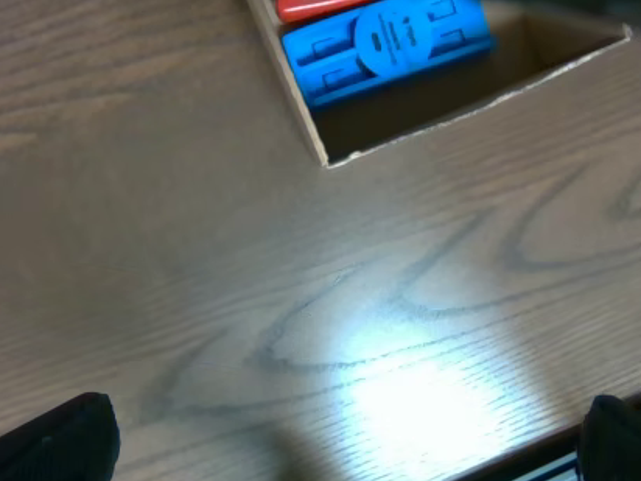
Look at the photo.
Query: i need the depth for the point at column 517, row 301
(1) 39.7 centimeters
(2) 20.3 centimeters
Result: (1)
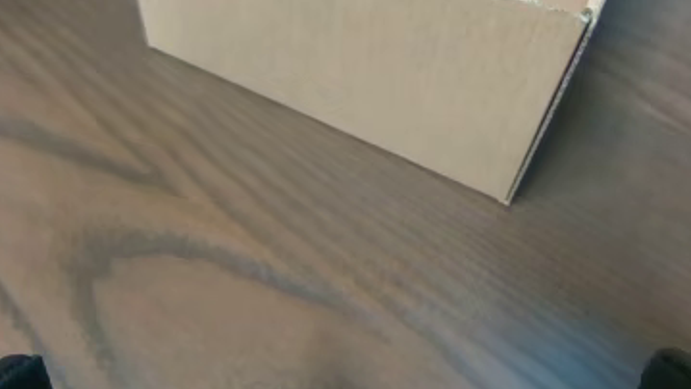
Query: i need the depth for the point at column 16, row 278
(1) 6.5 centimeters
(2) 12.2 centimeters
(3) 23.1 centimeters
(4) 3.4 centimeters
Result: (3)
